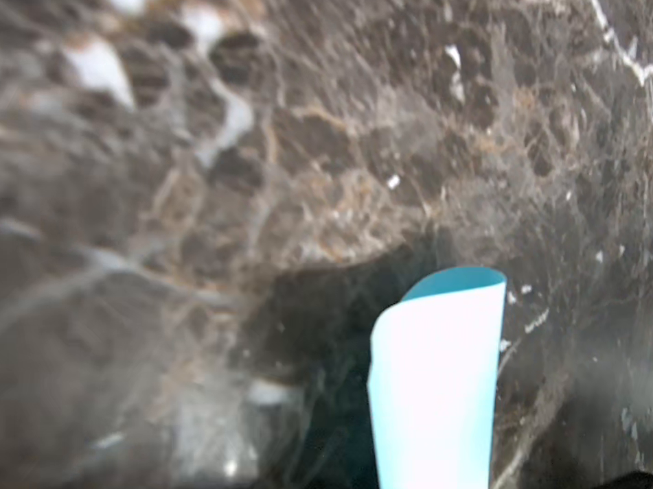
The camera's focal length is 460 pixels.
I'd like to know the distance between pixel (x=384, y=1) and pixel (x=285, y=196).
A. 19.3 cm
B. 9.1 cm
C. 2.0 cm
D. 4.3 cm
D. 4.3 cm
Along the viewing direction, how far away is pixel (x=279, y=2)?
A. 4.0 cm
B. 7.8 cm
B. 7.8 cm
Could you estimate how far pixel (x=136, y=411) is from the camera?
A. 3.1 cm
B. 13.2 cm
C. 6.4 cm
C. 6.4 cm
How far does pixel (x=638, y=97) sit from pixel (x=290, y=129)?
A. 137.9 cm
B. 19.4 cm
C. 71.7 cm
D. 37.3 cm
B. 19.4 cm
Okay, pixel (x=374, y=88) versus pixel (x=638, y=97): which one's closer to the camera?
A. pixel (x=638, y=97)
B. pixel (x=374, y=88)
B. pixel (x=374, y=88)
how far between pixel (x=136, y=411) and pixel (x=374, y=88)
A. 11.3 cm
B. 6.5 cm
B. 6.5 cm
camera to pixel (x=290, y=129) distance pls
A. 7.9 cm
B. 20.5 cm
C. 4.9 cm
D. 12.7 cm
A. 7.9 cm
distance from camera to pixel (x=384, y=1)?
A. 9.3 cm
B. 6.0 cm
A. 9.3 cm
